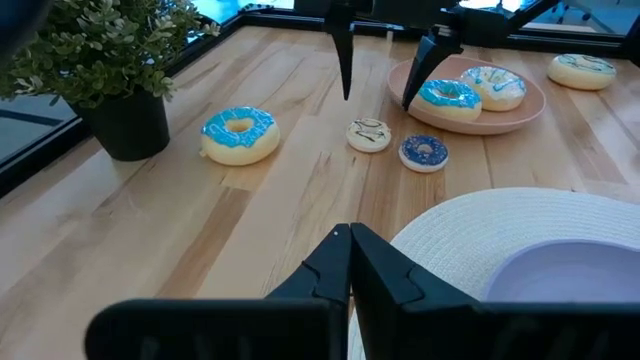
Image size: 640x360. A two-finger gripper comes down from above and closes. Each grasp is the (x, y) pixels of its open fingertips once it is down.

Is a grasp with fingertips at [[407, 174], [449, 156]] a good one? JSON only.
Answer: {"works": true}

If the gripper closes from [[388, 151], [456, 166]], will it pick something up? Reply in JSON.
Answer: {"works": true}

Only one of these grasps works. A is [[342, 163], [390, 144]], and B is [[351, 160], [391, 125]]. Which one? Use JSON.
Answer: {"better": "B", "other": "finger_hits_object"}

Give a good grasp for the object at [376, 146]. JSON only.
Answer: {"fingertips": [[335, 143], [396, 132]]}

